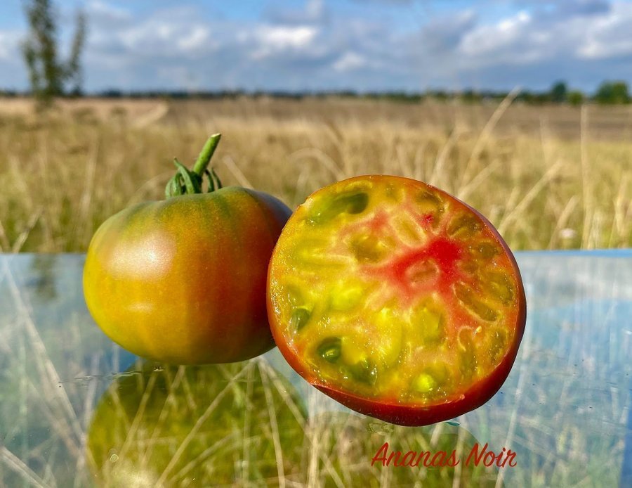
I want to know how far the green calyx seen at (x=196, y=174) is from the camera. Approximately 35.3 centimeters.
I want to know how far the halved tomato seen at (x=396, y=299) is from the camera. Approximately 29.1 centimeters.
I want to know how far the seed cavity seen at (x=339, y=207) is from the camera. Approximately 31.2 centimeters.
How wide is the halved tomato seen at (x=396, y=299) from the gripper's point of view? That'd be about 8.6 centimeters.
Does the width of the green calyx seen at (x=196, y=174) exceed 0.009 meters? yes
